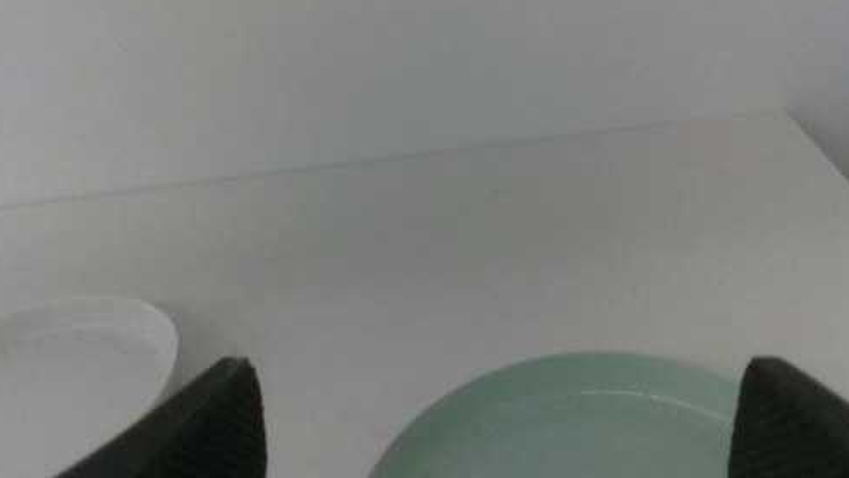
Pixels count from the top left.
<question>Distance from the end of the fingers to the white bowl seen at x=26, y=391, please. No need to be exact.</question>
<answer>~0.40 m</answer>
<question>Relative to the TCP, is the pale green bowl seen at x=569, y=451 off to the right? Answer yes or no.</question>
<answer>Yes</answer>
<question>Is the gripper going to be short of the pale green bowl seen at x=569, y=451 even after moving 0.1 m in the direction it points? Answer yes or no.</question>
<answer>Yes</answer>
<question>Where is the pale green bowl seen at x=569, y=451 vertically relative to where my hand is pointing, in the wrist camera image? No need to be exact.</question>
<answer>0.14 m down</answer>
